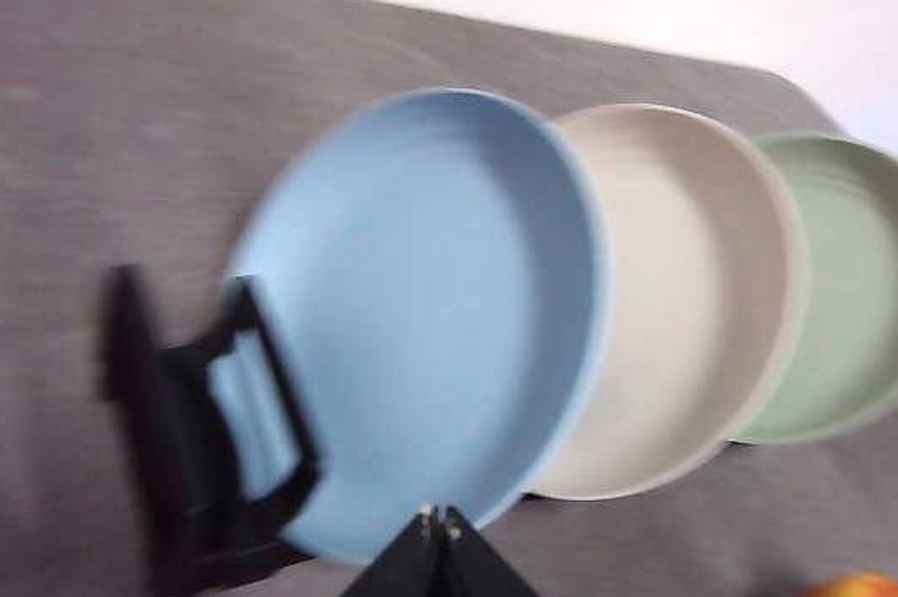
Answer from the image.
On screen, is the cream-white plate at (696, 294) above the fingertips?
yes
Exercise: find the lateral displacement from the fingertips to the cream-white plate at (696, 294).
right 12.4 centimeters
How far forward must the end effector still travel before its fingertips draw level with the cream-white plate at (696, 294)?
24.9 centimeters
